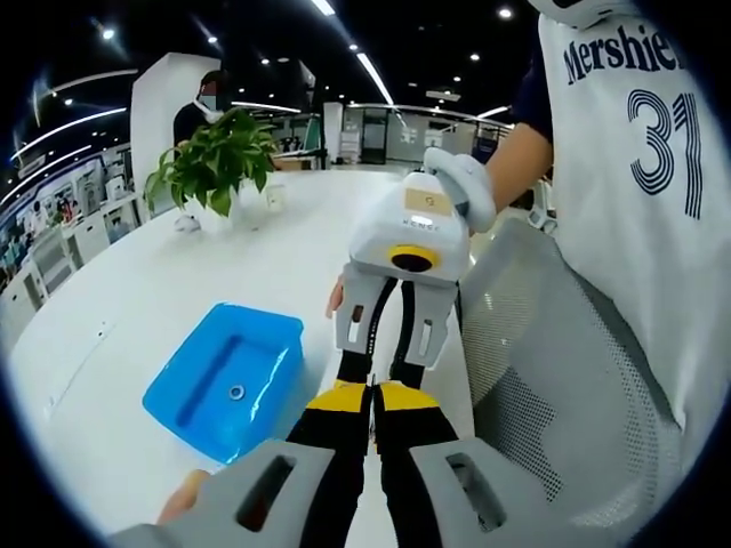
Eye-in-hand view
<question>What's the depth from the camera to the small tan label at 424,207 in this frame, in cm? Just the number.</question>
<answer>12</answer>
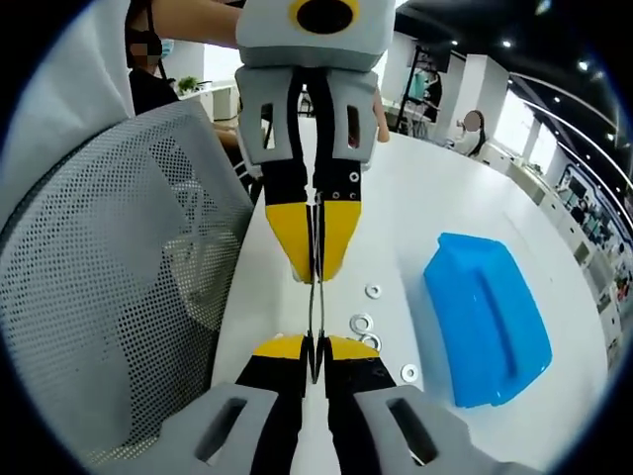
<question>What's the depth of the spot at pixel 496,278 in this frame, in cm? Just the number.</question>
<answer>19</answer>
